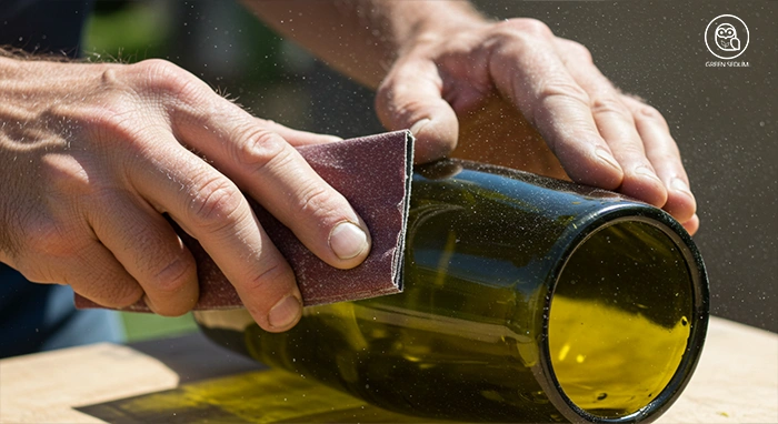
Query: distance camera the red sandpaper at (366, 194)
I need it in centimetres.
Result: 44.0 centimetres
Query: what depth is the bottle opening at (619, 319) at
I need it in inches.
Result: 18.7 inches
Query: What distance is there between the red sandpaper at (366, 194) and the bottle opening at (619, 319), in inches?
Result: 4.2 inches
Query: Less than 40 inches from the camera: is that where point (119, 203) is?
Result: Yes
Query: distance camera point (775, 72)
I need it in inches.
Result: 23.1 inches
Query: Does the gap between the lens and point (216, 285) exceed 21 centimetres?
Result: Yes
